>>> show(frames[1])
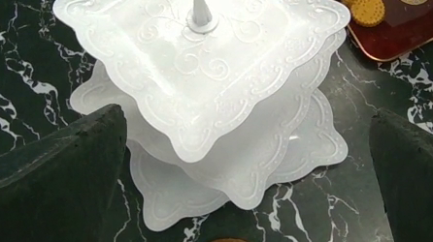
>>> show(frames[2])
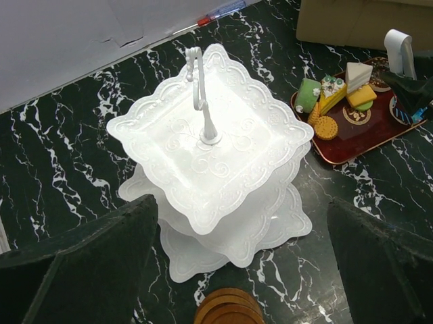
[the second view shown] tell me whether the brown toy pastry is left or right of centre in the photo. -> right
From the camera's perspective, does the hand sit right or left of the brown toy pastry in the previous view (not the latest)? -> left
